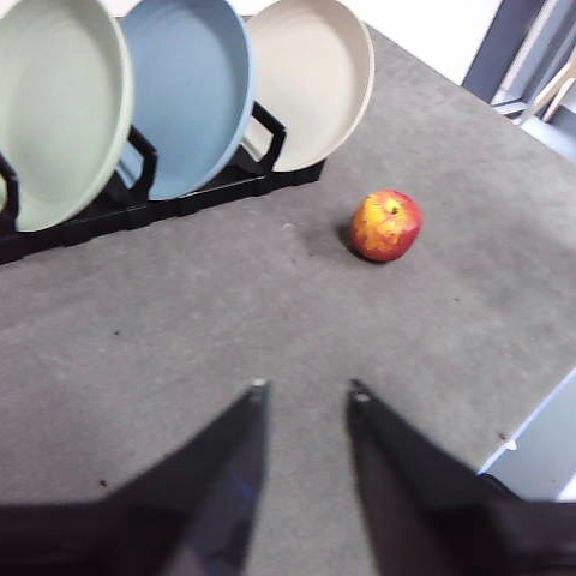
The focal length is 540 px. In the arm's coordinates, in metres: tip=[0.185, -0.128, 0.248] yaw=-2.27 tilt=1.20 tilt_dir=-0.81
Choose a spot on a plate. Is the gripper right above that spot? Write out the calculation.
Plate: at (51, 90)
Spot straight below the gripper: below the image
Gap right in the image ~ -0.190 m
Gap up in the image ~ 0.378 m
Image right, in the arm's axes = (cos(yaw), sin(yaw)) = (cos(-2.27), sin(-2.27)) = (-0.644, -0.765)
Image up, in the arm's axes = (-sin(yaw), cos(yaw)) = (0.765, -0.644)
Move = gap right * image right + gap up * image up = -0.190 * (-0.644, -0.765) + 0.378 * (0.765, -0.644) = (0.412, -0.098) m
Goal = tip + move = (0.185, -0.128) + (0.412, -0.098) = (0.597, -0.226) m
Distance to move = sqrt(0.412**2 + (-0.098)**2) = 0.423 m
Lined up (within 0.02 m)? 0.423 >= 0.02, so no
